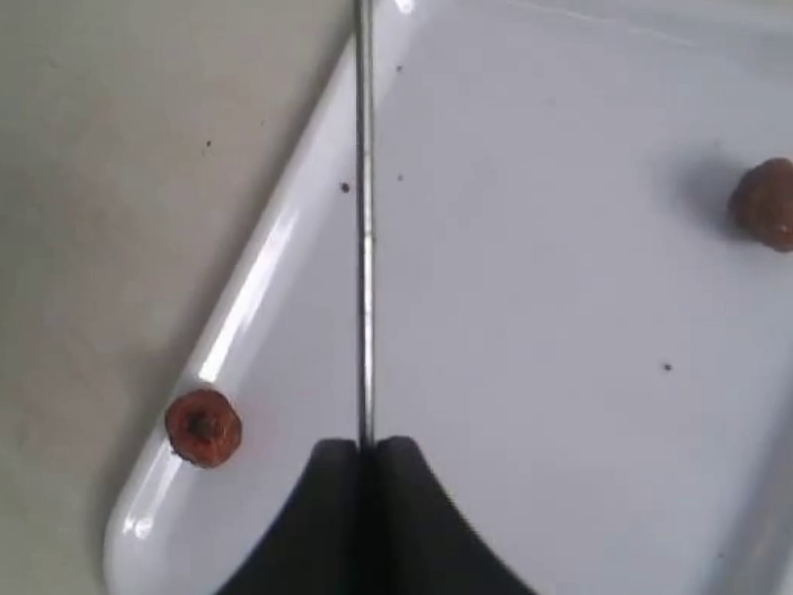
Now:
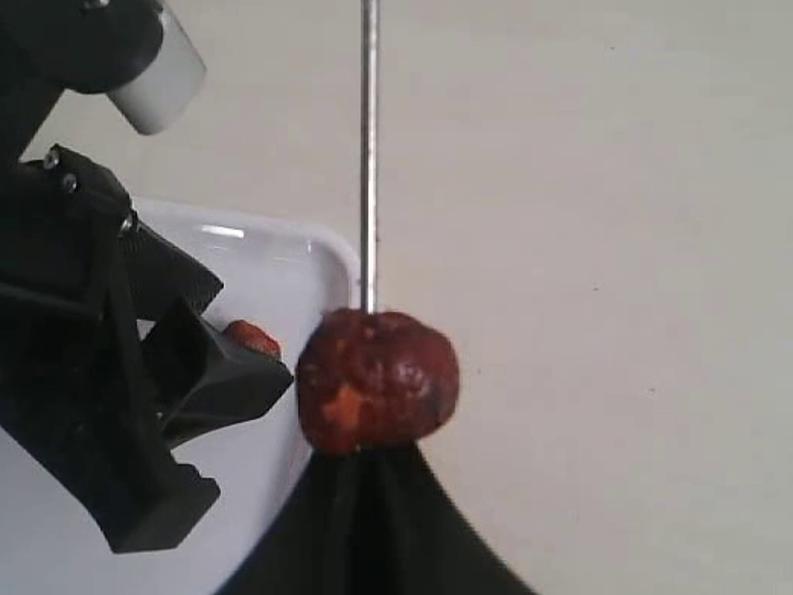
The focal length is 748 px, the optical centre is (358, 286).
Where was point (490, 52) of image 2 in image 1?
out of view
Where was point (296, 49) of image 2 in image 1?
out of view
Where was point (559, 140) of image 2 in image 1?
out of view
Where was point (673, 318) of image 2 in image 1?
out of view
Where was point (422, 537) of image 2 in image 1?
on the gripper
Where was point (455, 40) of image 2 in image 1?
out of view
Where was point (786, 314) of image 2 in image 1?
out of view
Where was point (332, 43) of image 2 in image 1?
out of view
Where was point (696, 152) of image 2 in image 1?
out of view
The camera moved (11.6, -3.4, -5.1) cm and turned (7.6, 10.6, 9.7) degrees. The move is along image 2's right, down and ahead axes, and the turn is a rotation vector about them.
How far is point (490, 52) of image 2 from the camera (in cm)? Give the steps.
Same point in image 1: out of view, so can't triangulate
Depth by eye ~ 31.8 cm
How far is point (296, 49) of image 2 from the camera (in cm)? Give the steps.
Same point in image 1: out of view, so can't triangulate
Depth by eye ~ 34.2 cm
